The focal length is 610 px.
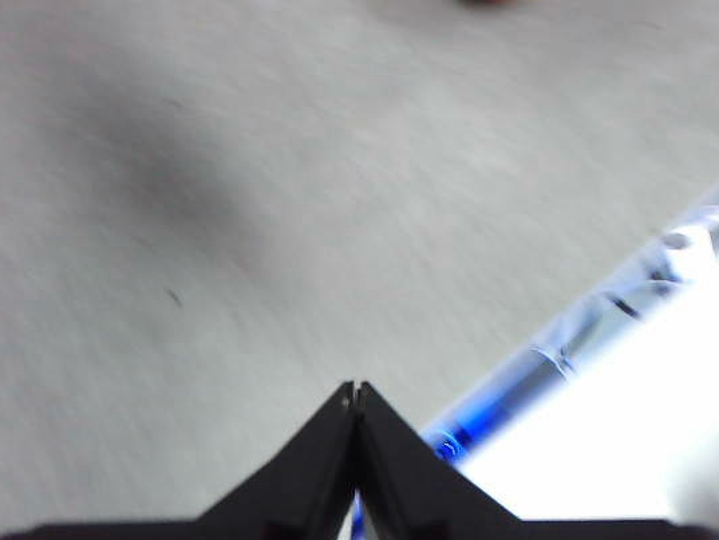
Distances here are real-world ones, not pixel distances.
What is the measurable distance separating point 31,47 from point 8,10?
0.100 ft

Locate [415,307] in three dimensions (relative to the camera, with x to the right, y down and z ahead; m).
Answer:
(0.035, 0.023, 0.375)

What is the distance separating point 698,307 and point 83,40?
0.432 m

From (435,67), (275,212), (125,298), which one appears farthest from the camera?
(435,67)

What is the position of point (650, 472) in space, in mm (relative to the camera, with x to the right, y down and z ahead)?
(179, 125, 375)

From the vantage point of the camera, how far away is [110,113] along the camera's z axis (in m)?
0.376

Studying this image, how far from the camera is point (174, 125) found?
1.245ft

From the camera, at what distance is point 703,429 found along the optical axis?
1.272 feet

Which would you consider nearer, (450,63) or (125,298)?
(125,298)

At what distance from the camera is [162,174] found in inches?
14.60

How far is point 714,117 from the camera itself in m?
0.440

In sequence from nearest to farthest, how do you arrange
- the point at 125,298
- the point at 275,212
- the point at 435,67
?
1. the point at 125,298
2. the point at 275,212
3. the point at 435,67

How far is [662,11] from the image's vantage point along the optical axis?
0.456m

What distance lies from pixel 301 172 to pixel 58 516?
0.777 ft

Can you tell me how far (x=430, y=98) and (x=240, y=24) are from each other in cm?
13.4

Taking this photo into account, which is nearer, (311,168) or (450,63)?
(311,168)

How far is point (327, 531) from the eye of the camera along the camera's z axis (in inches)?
3.58

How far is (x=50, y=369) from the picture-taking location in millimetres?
335

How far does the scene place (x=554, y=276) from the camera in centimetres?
39.3

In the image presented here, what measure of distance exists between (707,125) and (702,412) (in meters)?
0.201

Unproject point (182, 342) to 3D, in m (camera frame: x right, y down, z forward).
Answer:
(-0.102, 0.042, 0.349)

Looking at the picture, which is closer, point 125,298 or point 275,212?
point 125,298

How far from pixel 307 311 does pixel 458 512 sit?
289 mm
